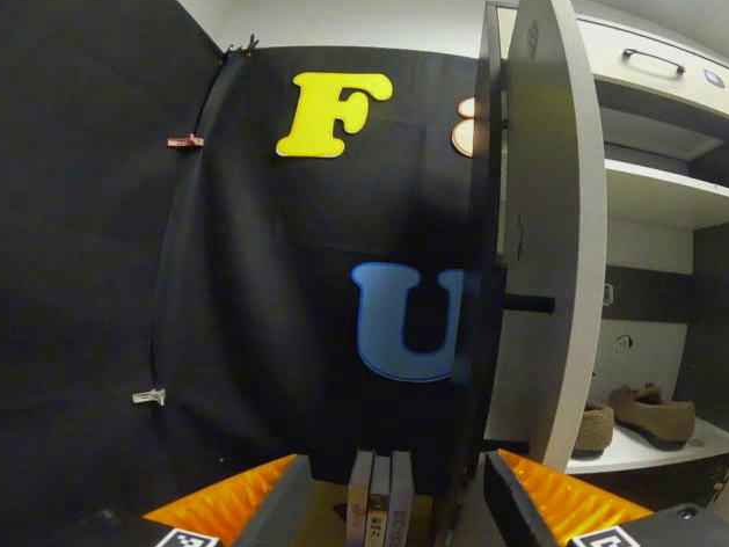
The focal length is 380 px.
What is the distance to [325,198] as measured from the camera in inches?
37.77

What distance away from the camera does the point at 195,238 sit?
0.938m

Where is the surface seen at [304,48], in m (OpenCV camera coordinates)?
(-0.212, -0.821, 0.979)

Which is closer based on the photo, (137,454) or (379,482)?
(379,482)

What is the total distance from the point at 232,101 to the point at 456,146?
69.2 centimetres

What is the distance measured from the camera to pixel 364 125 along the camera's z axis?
0.966 meters

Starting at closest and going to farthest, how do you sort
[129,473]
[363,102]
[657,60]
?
1. [657,60]
2. [129,473]
3. [363,102]

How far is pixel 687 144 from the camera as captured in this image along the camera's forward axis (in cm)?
50.0

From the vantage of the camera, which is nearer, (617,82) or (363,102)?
(617,82)

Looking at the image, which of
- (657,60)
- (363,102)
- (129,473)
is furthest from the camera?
(363,102)

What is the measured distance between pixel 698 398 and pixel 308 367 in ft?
3.070

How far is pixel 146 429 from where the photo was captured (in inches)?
30.21

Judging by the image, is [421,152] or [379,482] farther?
[421,152]

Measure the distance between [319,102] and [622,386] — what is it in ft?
3.593

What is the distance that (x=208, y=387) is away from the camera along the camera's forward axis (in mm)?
905

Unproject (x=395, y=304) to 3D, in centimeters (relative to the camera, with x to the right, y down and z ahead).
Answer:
(8.0, 9.0, 95.1)

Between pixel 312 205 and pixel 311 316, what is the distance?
1.083 ft

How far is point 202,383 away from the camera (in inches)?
35.53

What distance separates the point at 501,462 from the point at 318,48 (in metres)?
1.262

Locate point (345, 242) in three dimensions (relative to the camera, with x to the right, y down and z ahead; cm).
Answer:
(-4.9, -9.0, 95.7)

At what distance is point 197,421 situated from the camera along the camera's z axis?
885mm

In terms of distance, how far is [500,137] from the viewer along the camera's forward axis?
424 millimetres

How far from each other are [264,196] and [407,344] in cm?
58.7
